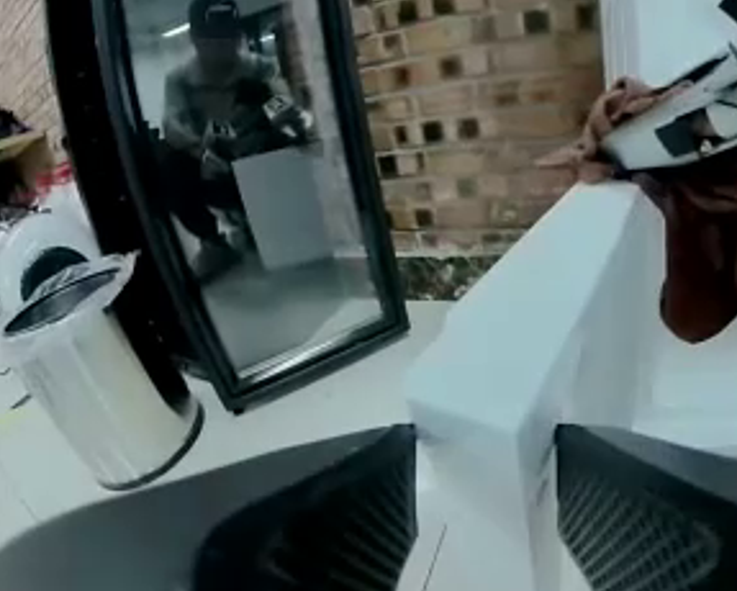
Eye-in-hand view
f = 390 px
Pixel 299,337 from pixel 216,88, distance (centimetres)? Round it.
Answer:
45 cm
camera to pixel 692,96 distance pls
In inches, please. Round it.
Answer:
5 in
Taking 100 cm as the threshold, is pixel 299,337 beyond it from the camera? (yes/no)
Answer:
no
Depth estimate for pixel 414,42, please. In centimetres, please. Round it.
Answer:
64 cm
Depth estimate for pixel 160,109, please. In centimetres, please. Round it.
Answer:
53 cm
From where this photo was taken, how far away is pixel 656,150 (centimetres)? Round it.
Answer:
15 cm
